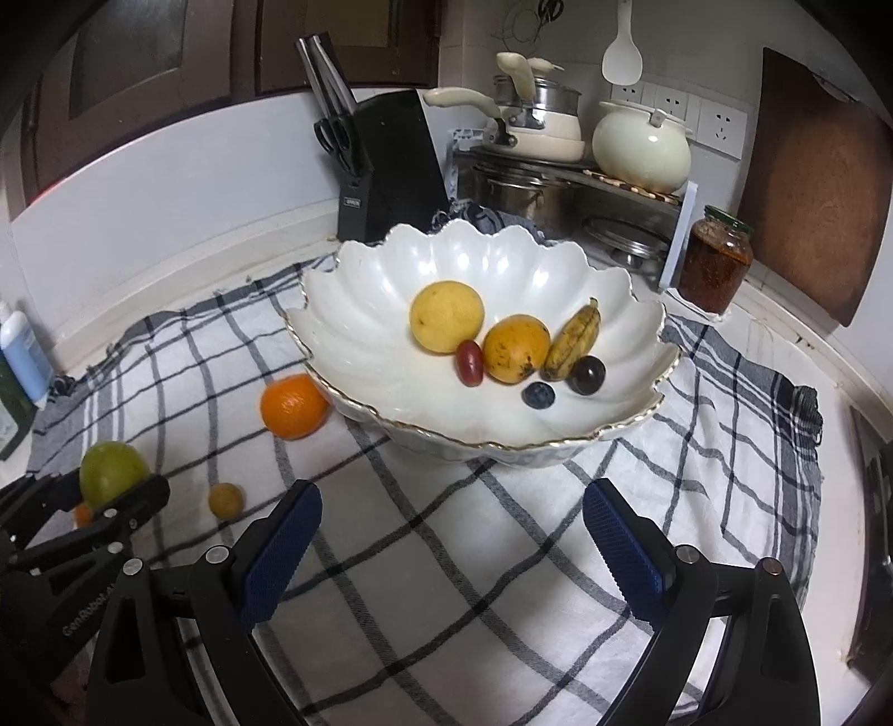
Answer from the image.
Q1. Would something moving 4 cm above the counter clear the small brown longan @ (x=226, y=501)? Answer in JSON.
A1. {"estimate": true}

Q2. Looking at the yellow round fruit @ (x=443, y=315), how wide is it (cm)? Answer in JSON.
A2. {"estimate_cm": 5.4}

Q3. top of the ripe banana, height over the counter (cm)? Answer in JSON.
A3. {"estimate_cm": 4.2}

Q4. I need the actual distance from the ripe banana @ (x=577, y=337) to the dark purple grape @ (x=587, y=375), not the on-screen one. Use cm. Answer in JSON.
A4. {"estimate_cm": 3.6}

